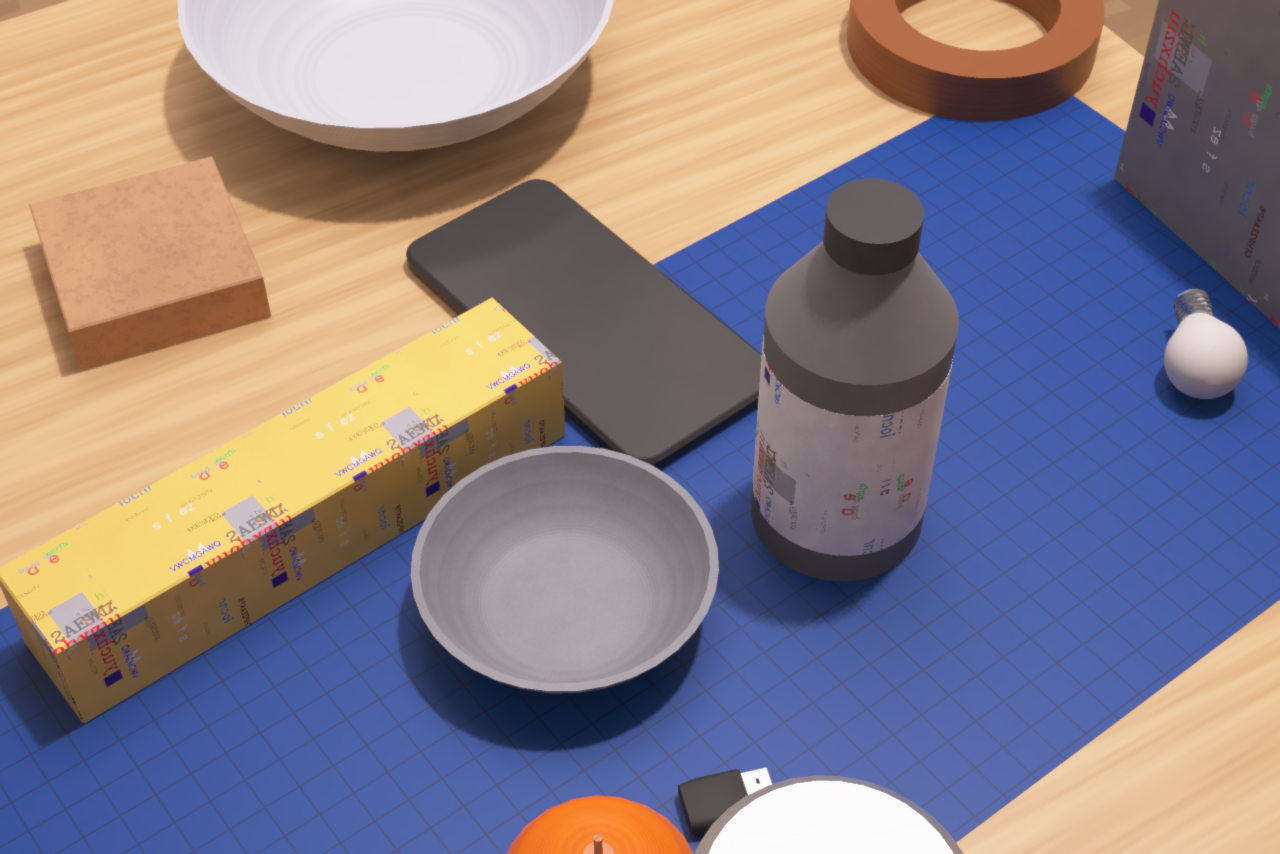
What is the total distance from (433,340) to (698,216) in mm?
158

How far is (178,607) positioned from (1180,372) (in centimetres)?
37.7

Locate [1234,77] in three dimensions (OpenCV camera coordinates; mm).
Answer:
(228, -134, 708)

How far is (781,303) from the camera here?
59.3cm

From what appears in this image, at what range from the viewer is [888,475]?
0.615m

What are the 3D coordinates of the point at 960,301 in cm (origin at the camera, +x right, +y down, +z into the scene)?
(13.0, -5.1, 75.0)

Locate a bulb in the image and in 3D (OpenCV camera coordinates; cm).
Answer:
(1203,350), at (21.2, -2.9, 69.3)

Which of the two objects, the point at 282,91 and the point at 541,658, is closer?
the point at 541,658

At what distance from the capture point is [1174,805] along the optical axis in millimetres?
596

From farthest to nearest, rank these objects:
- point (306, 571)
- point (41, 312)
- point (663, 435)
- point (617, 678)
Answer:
1. point (41, 312)
2. point (663, 435)
3. point (306, 571)
4. point (617, 678)

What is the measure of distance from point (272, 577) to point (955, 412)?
265 mm

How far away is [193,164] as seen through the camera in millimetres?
771

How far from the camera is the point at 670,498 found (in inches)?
25.60

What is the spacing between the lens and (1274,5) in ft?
2.213

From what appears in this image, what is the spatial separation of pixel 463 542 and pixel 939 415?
0.563 feet

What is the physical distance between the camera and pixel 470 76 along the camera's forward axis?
841 mm

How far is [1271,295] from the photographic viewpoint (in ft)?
2.412

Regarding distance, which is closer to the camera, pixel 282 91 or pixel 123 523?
pixel 123 523
